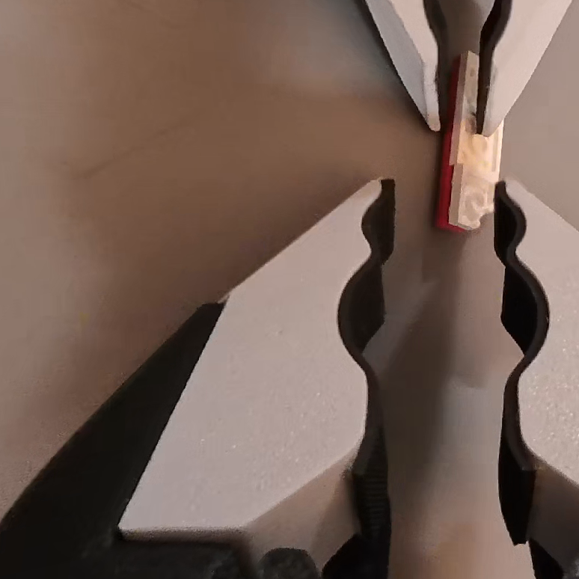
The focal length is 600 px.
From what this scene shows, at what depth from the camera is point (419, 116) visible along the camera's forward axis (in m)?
0.16

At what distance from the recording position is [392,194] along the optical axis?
136mm

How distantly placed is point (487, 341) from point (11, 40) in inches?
5.19

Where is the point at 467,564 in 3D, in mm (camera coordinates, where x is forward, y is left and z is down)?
(150, -45, 68)

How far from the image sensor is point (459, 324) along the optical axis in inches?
6.10

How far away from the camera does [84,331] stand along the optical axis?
0.15 meters

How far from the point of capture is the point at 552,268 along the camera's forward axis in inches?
3.73

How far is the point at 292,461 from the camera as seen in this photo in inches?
2.95

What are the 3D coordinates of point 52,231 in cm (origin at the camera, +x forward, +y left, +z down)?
(14.7, 4.8, -1.3)

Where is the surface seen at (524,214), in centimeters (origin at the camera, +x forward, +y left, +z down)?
(10.9, -4.6, -1.4)

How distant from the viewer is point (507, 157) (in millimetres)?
160

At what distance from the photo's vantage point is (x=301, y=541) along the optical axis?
0.238ft

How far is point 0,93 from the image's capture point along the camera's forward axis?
0.15 m
